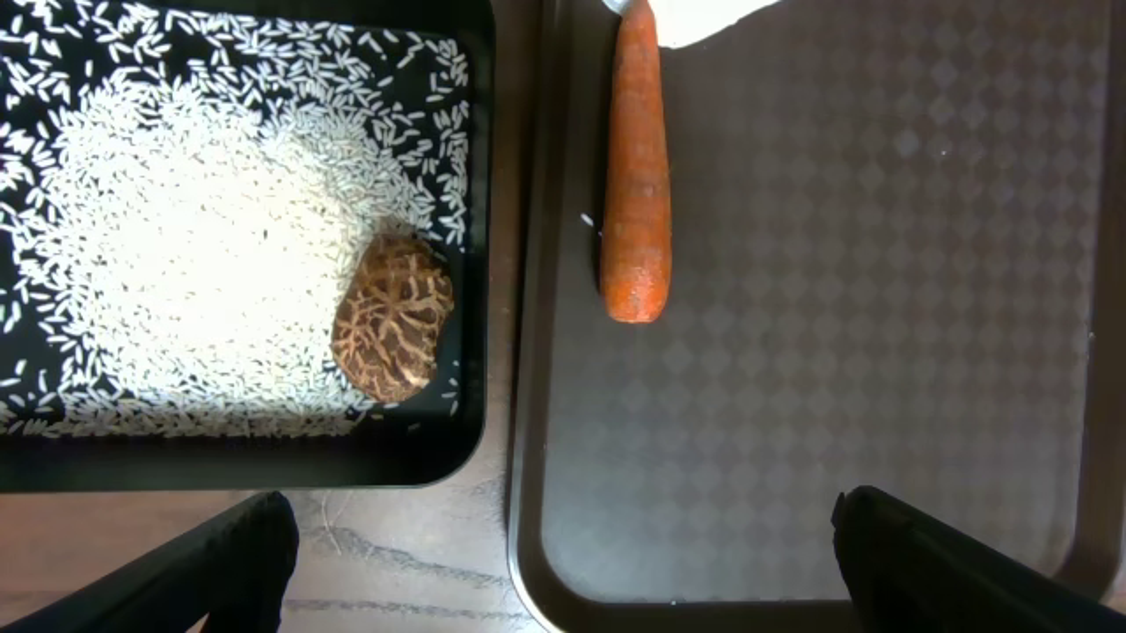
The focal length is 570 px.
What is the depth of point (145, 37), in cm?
21.9
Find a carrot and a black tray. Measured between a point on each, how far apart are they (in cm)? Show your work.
Carrot: pixel (636, 266), depth ≈ 22.3 cm
Black tray: pixel (405, 449), depth ≈ 23.4 cm
Offset across the image ≈ 11.9 cm
Depth offset = 23.4 − 22.3 = 1.1 cm
Straight-line distance = √(offset across the image² + depth offset²) = √(11.9² + 1.1²) = 12.0 cm
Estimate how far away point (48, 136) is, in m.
0.215
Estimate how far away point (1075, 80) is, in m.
0.282
